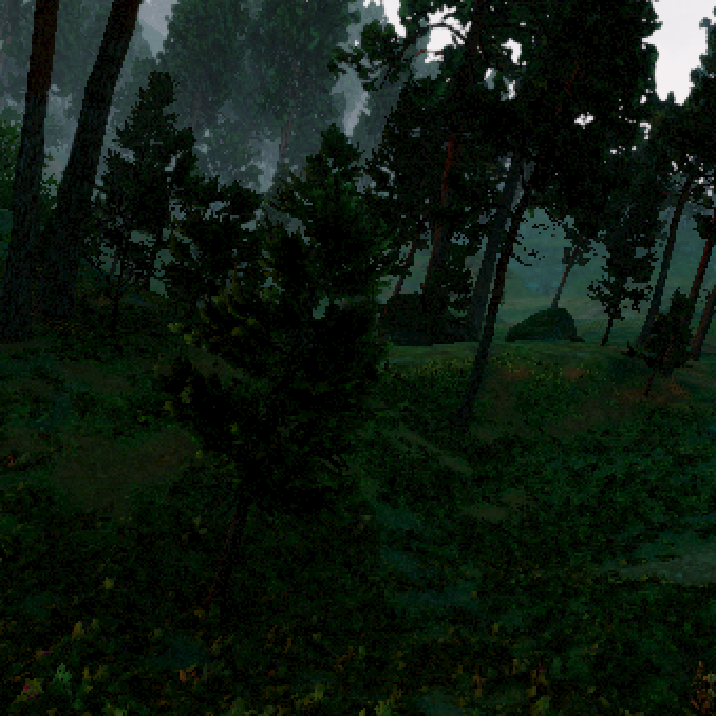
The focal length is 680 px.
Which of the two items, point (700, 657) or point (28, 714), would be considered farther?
point (700, 657)

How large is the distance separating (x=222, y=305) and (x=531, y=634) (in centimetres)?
922

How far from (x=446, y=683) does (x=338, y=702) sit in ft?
10.1

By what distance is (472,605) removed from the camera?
1620cm

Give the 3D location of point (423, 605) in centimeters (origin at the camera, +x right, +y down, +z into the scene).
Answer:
(168, 580, 1636)

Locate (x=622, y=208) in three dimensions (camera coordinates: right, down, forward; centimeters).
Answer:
(2893, -1629, 6929)

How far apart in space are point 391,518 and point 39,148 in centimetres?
1565

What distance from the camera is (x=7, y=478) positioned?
1633 centimetres

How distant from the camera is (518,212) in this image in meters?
30.3

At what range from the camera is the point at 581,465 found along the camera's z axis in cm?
2744

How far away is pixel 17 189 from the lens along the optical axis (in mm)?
21862

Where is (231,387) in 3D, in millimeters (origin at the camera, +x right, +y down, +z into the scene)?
(-4096, 931, 23883)

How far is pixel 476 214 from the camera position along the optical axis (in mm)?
62264

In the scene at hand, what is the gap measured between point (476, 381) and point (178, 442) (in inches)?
640

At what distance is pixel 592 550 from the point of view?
19419 mm

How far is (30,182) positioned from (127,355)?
19.9ft

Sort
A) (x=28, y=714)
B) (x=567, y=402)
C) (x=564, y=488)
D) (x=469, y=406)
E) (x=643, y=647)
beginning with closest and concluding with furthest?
1. (x=28, y=714)
2. (x=643, y=647)
3. (x=564, y=488)
4. (x=469, y=406)
5. (x=567, y=402)

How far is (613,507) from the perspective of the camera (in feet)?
74.5

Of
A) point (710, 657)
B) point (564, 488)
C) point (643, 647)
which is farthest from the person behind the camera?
point (564, 488)

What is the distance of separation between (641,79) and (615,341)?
4340 cm

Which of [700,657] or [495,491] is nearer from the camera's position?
[700,657]

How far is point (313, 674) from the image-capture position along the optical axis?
12.6 metres

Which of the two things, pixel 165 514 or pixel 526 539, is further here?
pixel 526 539
